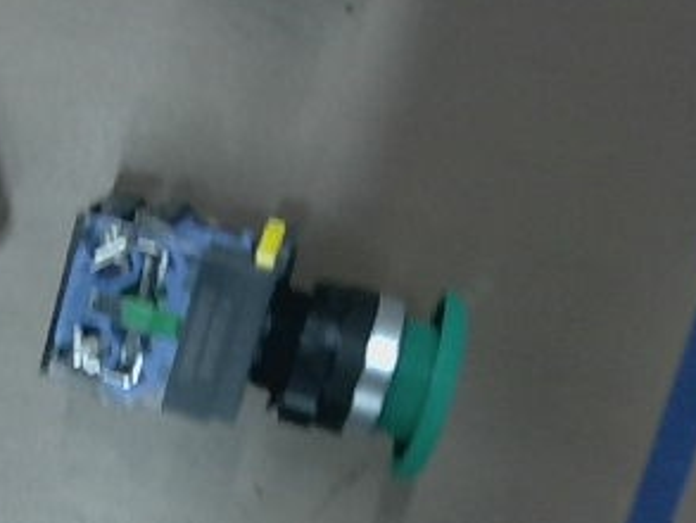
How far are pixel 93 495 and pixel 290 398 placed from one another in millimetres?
64

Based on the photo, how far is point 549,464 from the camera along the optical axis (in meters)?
0.249

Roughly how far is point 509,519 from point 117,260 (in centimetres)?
10.8

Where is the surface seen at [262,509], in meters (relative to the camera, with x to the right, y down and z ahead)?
(-0.019, 0.056, 0.249)

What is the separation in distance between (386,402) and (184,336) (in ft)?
0.135

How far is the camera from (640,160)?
23.5 centimetres

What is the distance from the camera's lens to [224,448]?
24.6 centimetres

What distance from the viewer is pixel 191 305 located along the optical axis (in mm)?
209

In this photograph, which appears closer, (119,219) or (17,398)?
(119,219)

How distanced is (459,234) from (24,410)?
0.104m

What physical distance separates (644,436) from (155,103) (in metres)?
0.129

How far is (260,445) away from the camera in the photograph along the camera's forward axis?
0.246 metres

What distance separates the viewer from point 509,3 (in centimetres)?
22.8

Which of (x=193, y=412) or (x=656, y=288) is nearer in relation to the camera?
(x=193, y=412)

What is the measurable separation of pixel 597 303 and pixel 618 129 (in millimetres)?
37

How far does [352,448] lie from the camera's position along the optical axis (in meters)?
0.247

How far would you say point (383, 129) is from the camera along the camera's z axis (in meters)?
0.233

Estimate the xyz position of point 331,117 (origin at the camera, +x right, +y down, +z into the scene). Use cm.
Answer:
(-0.4, -3.0, 23.2)

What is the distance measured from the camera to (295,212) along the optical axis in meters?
0.236

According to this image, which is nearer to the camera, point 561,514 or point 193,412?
point 193,412

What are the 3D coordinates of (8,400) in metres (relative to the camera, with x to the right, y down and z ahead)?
(-0.076, 0.031, 0.241)
